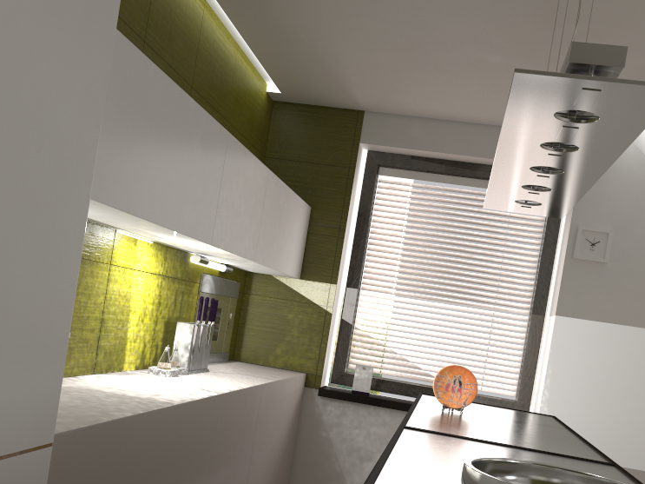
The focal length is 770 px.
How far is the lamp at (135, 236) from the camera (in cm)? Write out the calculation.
Edge pixels: (116, 231), (153, 242)
Real span: about 15.0 cm
Span in the image = sqrt((153 - 116)^2 + (242 - 231)^2) = 39 px
Depth = focal length * real span / span in the image = 770 * 15.0 / 39 = 296.2 cm
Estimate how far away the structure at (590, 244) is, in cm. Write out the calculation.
Edge pixels: (575, 242), (611, 247)
Real span: about 19.6 cm
Span in the image = sqrt((611 - 575)^2 + (247 - 242)^2) = 36 px
Depth = focal length * real span / span in the image = 770 * 19.6 / 36 = 419.2 cm
